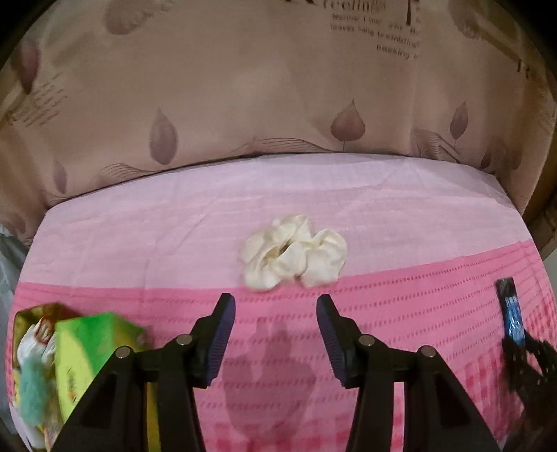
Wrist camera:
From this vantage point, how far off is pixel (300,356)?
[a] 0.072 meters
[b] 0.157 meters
[b] 0.157 meters
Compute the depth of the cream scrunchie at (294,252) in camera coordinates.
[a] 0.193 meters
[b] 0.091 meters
[a] 0.193 meters
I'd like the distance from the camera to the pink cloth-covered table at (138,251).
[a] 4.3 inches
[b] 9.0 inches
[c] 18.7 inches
[b] 9.0 inches
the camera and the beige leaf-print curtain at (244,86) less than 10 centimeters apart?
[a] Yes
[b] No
[b] No
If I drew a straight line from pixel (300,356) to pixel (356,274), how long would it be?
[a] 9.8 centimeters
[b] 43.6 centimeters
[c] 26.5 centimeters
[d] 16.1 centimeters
[a] 9.8 centimeters
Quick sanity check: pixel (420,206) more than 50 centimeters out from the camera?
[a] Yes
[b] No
[b] No
